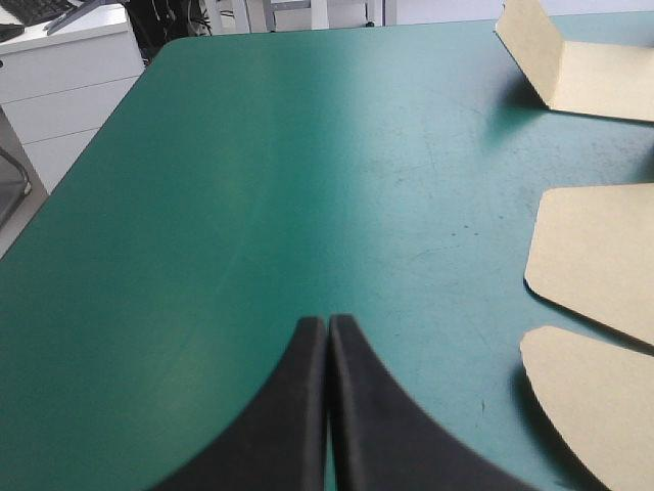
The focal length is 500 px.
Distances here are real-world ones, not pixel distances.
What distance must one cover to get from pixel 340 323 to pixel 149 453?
20.9cm

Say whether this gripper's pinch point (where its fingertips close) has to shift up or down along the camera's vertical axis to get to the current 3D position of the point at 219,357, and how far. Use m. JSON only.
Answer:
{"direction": "down", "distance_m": 0.052}

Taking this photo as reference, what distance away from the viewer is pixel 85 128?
55.86 inches

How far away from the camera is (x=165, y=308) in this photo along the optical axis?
1.125ft

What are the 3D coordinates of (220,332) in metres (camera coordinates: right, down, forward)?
(-0.066, 0.072, 0.324)

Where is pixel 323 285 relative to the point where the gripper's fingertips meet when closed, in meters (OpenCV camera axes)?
(-0.001, 0.014, 0.227)

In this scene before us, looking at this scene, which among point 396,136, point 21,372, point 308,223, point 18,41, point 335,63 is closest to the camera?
point 21,372

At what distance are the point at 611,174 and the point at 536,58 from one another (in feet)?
0.532

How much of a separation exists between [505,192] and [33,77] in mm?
1300

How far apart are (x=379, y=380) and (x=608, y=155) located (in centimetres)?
42.5

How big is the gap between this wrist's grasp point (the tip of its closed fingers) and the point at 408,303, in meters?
0.218

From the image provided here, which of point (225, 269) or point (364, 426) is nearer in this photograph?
point (364, 426)

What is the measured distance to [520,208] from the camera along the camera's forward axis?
392mm

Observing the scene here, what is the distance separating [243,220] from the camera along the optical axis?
40.6cm

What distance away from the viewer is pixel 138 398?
0.964ft

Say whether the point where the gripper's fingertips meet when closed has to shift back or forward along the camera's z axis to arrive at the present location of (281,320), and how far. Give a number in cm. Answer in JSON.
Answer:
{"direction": "forward", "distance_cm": 20.8}

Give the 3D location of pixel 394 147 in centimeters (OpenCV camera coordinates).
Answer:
(6.7, -6.7, 46.8)

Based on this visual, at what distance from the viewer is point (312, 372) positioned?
9.0 centimetres

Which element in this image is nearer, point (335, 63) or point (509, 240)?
point (509, 240)

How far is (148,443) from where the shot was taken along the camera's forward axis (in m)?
0.273

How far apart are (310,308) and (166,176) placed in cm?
21.0

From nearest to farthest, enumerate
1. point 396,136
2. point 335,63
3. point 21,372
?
point 21,372 < point 396,136 < point 335,63

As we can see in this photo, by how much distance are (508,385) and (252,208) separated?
23.3 cm

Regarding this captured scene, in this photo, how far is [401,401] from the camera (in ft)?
0.264

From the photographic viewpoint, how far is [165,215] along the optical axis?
1.375 feet

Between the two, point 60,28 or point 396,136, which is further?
point 60,28

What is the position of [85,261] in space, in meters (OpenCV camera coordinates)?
(-0.179, 0.031, 0.385)
